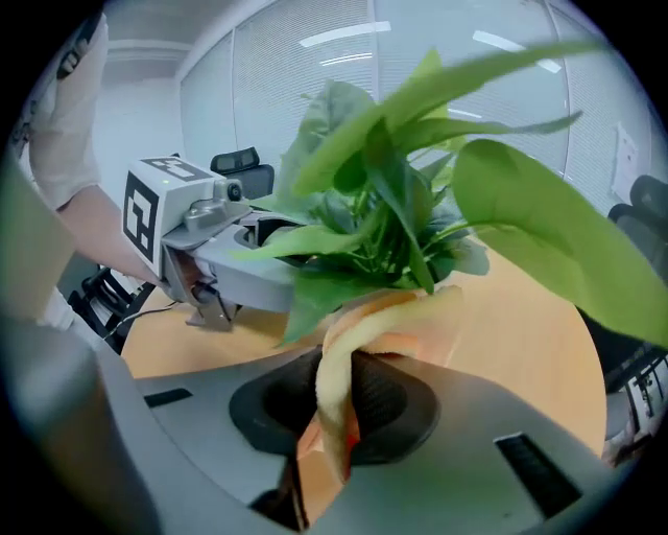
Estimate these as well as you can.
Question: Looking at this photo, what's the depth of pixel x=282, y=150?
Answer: 889 millimetres from the camera.

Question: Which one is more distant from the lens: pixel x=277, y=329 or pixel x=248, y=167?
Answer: I'd go with pixel x=248, y=167.

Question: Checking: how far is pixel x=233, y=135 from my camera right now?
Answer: Its depth is about 925 millimetres.

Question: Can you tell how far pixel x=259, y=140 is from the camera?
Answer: Close to 893 millimetres.

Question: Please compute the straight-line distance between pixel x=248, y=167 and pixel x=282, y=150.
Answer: I get 277 millimetres.

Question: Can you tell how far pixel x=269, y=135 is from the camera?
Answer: I'd say 849 millimetres.

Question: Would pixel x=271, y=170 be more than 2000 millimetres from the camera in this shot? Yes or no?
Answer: No

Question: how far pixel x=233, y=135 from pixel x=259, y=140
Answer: That's roughly 328 millimetres.

